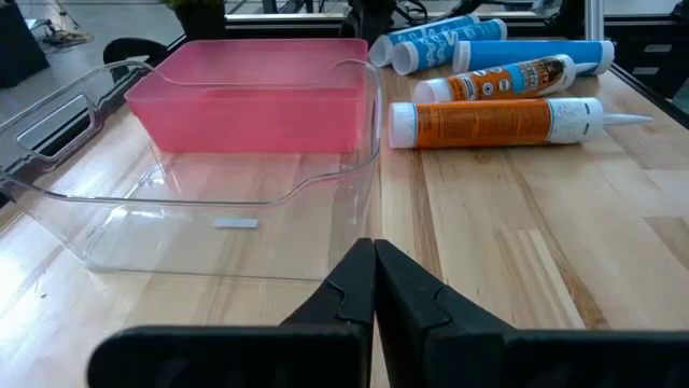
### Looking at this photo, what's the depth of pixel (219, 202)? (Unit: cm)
approx. 31.1 cm

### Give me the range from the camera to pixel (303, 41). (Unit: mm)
approx. 491 mm

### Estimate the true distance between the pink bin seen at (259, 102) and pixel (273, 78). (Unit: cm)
approx. 18.5 cm

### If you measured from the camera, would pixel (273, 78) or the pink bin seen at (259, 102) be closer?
the pink bin seen at (259, 102)

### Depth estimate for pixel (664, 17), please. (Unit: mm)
approx. 651 mm

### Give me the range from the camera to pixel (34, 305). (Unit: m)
approx. 0.252 m

